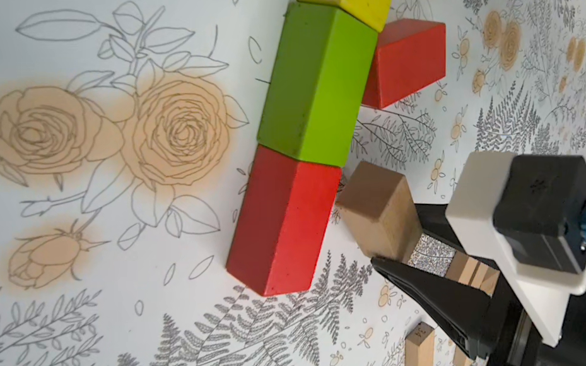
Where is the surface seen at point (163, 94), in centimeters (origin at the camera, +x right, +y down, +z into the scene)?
(-4.4, -3.1, 17.3)

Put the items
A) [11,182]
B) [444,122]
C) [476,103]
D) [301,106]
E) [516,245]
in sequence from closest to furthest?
[516,245], [11,182], [301,106], [444,122], [476,103]

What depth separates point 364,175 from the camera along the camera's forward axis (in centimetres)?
22.8

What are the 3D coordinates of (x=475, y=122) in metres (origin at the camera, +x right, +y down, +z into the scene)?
(0.152, -0.047, 0.329)

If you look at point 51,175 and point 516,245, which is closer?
point 516,245

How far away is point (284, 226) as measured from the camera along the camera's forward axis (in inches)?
7.43

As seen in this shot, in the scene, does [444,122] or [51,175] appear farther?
[444,122]

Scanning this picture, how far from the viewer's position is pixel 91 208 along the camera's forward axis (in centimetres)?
17.1

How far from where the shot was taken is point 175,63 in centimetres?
17.3

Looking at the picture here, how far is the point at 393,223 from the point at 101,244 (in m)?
0.127

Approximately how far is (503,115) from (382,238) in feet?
0.724

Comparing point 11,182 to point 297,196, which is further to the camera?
point 297,196

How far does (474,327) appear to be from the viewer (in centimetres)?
19.2

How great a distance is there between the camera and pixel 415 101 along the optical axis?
27.0cm

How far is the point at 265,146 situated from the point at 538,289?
0.127 metres

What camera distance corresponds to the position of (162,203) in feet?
0.609

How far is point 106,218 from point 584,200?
16.6 cm

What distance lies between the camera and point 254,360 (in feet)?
0.796

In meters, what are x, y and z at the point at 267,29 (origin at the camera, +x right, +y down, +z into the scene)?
(-0.009, -0.062, 0.191)

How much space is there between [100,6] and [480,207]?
0.454 feet

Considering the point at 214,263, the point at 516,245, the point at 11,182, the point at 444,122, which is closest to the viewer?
the point at 516,245

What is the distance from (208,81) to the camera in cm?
18.2

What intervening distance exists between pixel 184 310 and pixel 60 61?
0.105 m
